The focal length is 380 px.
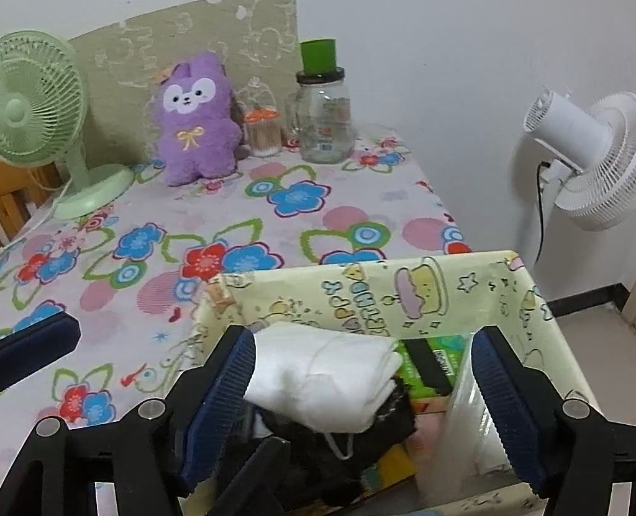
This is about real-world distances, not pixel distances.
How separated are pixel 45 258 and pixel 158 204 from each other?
202 mm

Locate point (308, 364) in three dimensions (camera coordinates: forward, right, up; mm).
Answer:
(177, -5, -51)

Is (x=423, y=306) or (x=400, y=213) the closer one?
(x=423, y=306)

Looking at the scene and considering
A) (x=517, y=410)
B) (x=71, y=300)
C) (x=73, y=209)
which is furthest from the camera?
(x=73, y=209)

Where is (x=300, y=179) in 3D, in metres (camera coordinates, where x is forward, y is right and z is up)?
(0.548, -0.026, 0.113)

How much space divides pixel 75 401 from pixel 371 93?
2.153 feet

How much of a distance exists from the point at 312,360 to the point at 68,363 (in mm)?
289

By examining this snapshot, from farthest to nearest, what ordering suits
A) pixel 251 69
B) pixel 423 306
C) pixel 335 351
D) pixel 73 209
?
pixel 251 69
pixel 73 209
pixel 423 306
pixel 335 351

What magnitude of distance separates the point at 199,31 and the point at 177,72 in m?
0.083

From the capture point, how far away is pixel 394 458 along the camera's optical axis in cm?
19.5

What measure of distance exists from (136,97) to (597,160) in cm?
86.2

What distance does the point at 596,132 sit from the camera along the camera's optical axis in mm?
517

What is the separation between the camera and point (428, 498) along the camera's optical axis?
0.188 metres

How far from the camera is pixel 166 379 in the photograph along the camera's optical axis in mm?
296

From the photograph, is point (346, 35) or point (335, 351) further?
point (346, 35)

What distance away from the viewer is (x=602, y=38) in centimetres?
55.7

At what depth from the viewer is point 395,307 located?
241mm

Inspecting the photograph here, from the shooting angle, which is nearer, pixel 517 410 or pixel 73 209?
pixel 517 410

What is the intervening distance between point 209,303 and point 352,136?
0.438m

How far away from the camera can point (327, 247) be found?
0.410 metres

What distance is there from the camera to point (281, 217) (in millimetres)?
471

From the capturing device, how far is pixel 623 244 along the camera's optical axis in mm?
931

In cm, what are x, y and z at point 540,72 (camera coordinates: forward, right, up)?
(62.1, 44.8, 38.1)
